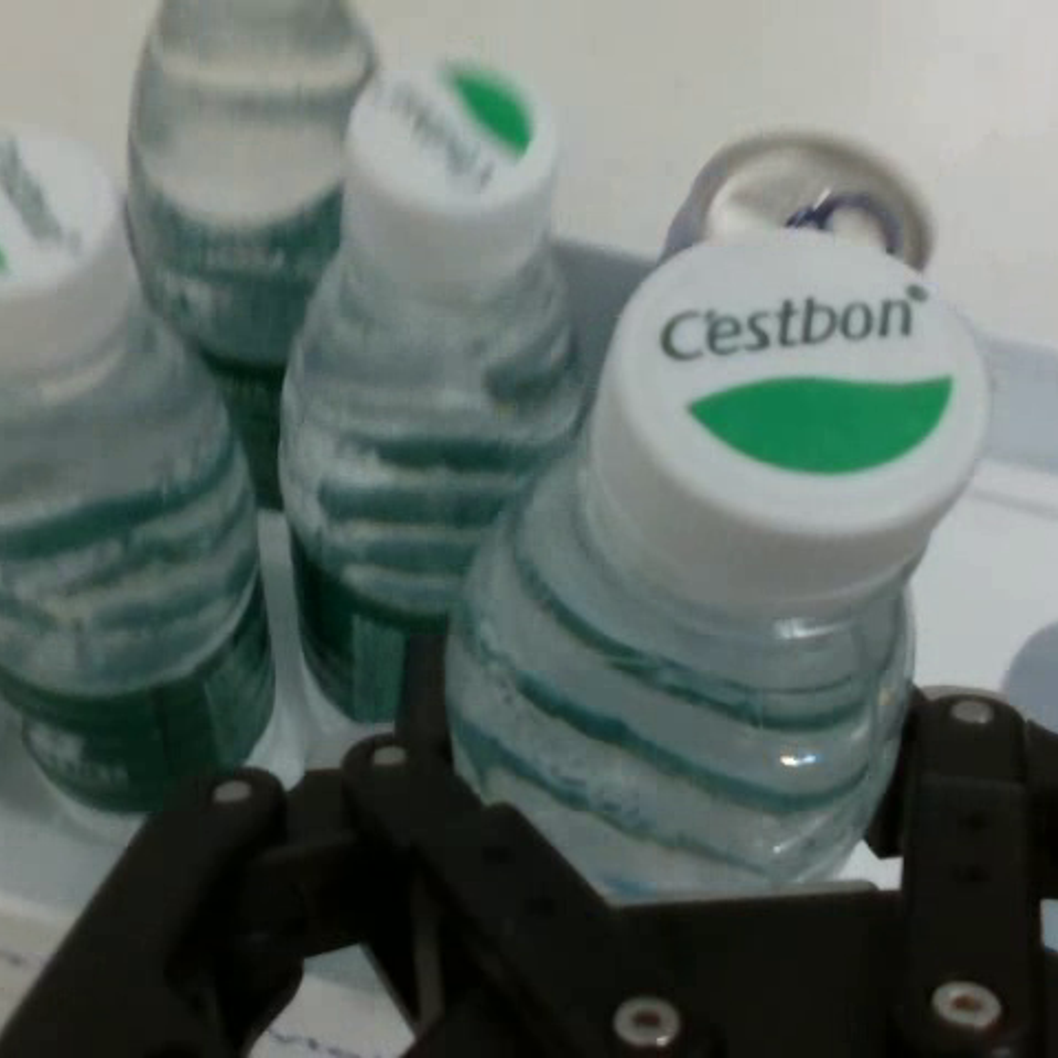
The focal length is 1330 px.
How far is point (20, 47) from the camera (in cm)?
48.1
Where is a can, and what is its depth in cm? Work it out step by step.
Pixel: (779, 177)
Endpoints: (691, 192), (925, 205)
Size in the image = √((925 - 691)² + (205 - 192)²) = 234 px
Real size ≈ 4.6 cm
Depth = focal length × real size / size in the image = 1330 × 4.6 / 234 = 26.1 cm
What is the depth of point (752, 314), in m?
0.130
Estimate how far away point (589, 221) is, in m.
0.455
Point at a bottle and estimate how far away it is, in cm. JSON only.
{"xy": [245, 82], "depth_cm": 24.4}
